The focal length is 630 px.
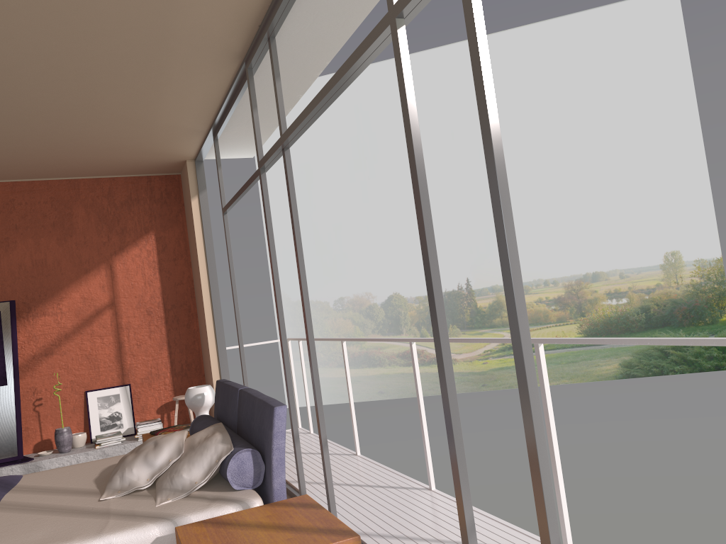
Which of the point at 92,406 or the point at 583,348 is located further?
the point at 583,348

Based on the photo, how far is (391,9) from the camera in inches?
91.4

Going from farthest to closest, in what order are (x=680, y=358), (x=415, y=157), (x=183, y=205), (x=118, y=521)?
(x=680, y=358) > (x=183, y=205) > (x=118, y=521) > (x=415, y=157)

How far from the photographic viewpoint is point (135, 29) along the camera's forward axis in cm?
375

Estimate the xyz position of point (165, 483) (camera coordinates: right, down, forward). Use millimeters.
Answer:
(-954, 1022, 3038)

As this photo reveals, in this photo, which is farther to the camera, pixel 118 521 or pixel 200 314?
pixel 200 314

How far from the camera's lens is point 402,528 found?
139 inches

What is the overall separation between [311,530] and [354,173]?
879 inches

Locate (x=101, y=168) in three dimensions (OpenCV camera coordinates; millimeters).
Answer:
(-2798, -1105, 6734)

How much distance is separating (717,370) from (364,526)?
20.4 metres

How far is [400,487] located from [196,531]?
2121mm

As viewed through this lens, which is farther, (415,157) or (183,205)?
(183,205)

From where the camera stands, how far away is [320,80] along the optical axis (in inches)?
966

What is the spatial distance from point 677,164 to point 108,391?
1977cm

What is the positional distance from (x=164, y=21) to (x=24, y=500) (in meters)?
2.77

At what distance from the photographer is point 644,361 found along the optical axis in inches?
828

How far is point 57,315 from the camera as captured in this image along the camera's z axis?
674cm

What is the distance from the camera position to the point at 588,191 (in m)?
21.6

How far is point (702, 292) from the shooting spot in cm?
2053

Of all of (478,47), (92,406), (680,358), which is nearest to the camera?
(478,47)

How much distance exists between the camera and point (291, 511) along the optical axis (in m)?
2.53

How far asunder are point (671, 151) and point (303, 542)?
21933mm

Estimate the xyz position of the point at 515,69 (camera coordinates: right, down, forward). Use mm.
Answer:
(5406, -7195, 22350)
